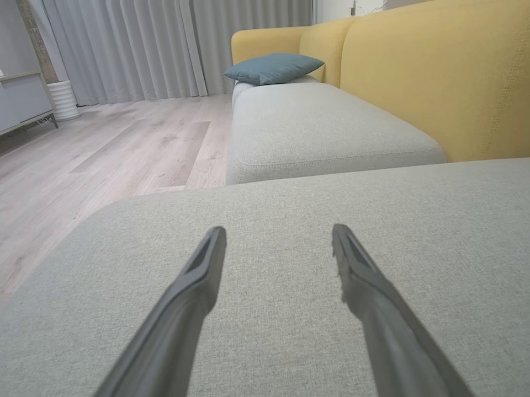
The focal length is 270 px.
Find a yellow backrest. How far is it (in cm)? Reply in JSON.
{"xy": [492, 70], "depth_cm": 56.8}
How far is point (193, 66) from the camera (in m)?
3.328
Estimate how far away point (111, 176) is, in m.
1.456
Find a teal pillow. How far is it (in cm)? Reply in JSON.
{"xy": [276, 68], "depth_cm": 158.9}
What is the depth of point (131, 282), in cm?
28.3
